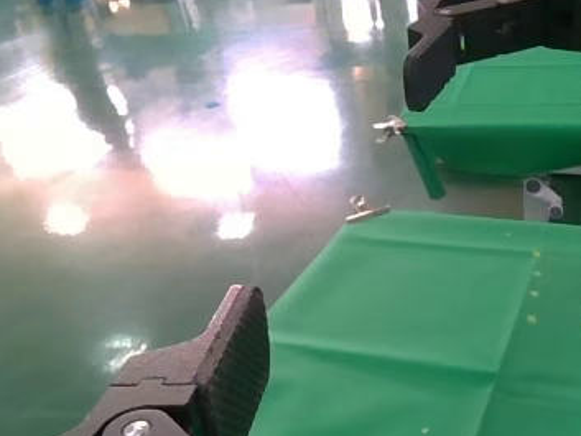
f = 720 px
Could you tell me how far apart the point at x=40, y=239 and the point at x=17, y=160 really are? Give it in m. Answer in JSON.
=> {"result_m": 0.806}
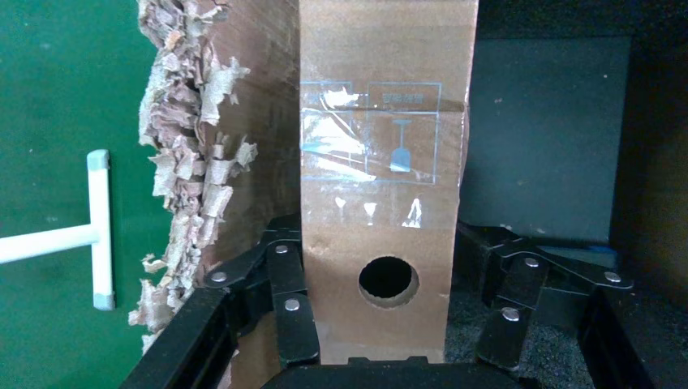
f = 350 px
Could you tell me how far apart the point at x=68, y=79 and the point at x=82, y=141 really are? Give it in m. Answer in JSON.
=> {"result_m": 0.061}
